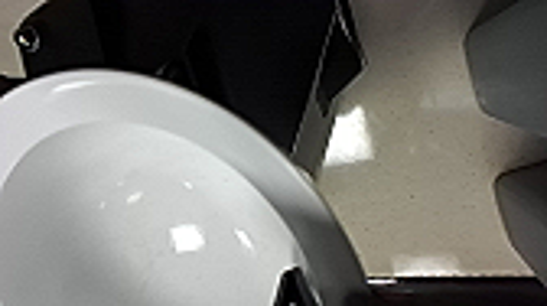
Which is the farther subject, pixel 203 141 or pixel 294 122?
pixel 294 122

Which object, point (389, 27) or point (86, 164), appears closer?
point (86, 164)

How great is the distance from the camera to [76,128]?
0.429 feet

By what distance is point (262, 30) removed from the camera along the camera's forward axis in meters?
0.423

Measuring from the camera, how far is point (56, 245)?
152 mm

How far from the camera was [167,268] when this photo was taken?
6.05 inches

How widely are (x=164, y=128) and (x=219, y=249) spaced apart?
0.066 m

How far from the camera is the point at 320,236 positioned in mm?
108

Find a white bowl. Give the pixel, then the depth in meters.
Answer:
(141, 203), 0.151 meters

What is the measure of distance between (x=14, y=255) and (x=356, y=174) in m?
0.676

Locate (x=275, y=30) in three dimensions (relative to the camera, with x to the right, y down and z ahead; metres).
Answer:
(0.003, -0.173, 0.416)

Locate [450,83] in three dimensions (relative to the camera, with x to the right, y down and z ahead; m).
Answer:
(0.381, -0.150, 0.629)

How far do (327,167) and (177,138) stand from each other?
64.9 cm

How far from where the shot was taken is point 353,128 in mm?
711

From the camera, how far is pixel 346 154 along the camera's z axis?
73.0 cm

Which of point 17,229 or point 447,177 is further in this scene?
point 447,177

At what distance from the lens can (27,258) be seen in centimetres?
14.7

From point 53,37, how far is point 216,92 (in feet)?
1.289
